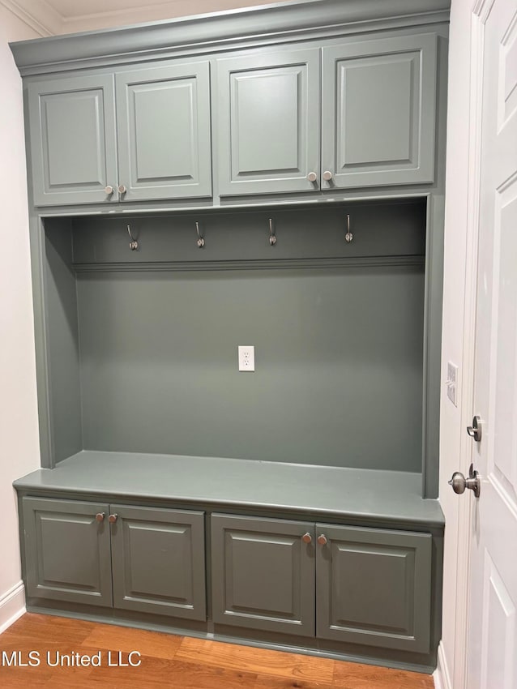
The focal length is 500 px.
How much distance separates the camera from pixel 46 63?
2.20 meters

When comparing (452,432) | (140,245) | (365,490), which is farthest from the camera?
(140,245)

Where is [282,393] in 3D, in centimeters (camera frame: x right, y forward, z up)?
(12, 244, -24)

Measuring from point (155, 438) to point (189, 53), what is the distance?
1803mm

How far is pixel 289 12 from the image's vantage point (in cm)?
191

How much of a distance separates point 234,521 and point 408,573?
697 mm

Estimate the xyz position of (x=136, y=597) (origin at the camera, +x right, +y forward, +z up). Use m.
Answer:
(-0.53, 2.17, -1.11)

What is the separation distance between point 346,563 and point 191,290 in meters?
1.43

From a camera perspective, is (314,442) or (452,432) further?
(314,442)

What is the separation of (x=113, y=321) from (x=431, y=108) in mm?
1770

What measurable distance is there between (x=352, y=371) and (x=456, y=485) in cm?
105

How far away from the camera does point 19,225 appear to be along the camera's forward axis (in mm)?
2280

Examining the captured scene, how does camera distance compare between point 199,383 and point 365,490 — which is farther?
point 199,383

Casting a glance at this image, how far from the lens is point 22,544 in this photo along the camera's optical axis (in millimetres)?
2296

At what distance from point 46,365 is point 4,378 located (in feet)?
0.74

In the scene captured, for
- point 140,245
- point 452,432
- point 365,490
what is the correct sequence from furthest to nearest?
1. point 140,245
2. point 365,490
3. point 452,432

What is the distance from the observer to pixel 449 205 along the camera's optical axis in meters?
1.79

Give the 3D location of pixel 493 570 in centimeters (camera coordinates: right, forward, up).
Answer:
(54, 115, -52)

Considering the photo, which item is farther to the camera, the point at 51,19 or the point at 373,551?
the point at 51,19

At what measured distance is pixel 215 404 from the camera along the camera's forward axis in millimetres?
2521

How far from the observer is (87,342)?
8.67ft

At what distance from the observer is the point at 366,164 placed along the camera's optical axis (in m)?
1.93

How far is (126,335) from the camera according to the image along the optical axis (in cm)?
260
